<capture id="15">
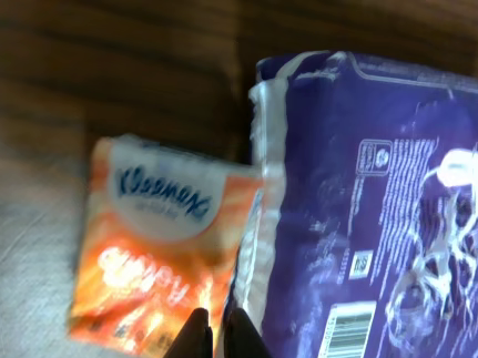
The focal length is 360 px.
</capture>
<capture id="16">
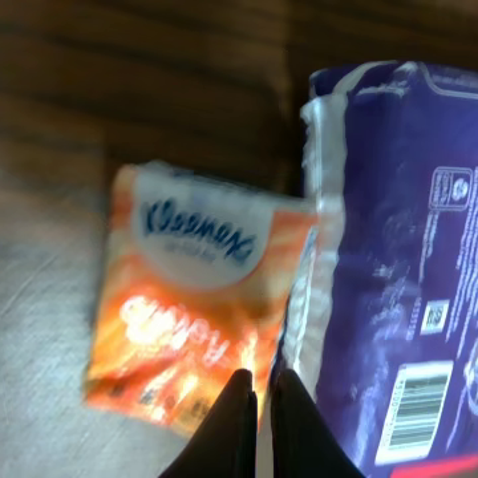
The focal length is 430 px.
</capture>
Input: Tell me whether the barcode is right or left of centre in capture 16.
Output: right
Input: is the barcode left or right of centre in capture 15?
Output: right
